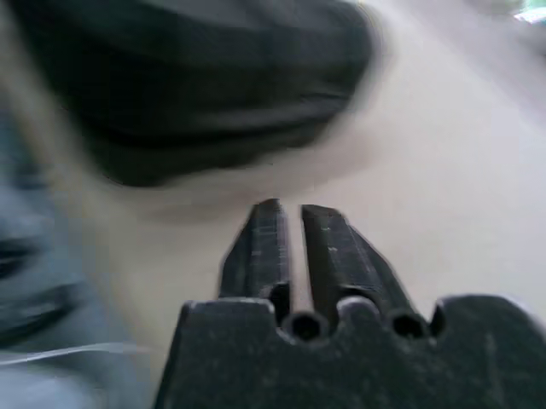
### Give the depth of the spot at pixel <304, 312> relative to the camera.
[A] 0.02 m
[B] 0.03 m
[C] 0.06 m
[C] 0.06 m

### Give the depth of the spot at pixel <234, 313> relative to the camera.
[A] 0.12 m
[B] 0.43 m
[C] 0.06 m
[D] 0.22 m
[C] 0.06 m

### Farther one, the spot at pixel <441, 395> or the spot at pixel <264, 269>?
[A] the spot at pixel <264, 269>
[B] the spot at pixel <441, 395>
[A] the spot at pixel <264, 269>

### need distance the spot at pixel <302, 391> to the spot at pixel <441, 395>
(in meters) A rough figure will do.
0.02 m

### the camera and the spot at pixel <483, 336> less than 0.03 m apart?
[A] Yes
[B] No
[B] No

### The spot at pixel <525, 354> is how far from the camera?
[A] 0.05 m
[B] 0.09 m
[A] 0.05 m

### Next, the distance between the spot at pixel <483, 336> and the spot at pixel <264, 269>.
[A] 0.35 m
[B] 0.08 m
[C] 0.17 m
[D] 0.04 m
[D] 0.04 m

